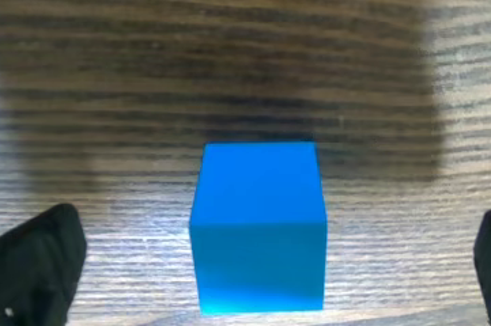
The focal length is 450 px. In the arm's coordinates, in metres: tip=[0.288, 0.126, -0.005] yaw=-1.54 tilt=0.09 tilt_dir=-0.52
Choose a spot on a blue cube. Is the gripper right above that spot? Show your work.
Blue cube: pixel (259, 213)
Where the gripper would land: (278, 233)
Gap right in the picture ≈ -0.004 m
Gap up in the picture ≈ 0.014 m
Picture right, in the arm's axes = (cos(yaw), sin(yaw)) = (cos(-1.54), sin(-1.54)) = (0.031, -1.000)
Picture up, in the arm's axes = (-sin(yaw), cos(yaw)) = (1.000, 0.031)
Move = gap right × picture right + gap up × picture up = -0.004 × (0.031, -1.000) + 0.014 × (1.000, 0.031) = (0.014, 0.004) m
Target = tip + move = (0.288, 0.126) + (0.014, 0.004) = (0.302, 0.130) m
Distance to move = √(0.014² + 0.004²) = 0.015 m
Lined up (within 0.02 m)? 0.015 < 0.02, so yes
